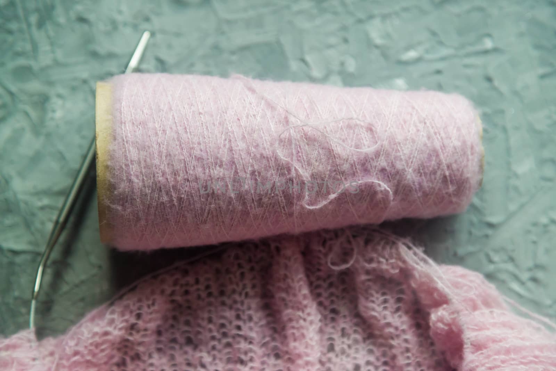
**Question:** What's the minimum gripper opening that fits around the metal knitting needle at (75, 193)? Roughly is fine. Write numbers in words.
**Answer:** five millimetres

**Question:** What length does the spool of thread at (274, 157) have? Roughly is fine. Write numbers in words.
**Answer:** one hundred sixty-one millimetres

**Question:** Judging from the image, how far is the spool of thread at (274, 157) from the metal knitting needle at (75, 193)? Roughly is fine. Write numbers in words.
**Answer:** one hundred one millimetres

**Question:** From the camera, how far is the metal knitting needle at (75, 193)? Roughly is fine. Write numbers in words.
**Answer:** two hundred twenty-two millimetres

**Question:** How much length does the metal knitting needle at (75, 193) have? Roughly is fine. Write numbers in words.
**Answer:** one hundred fifty millimetres

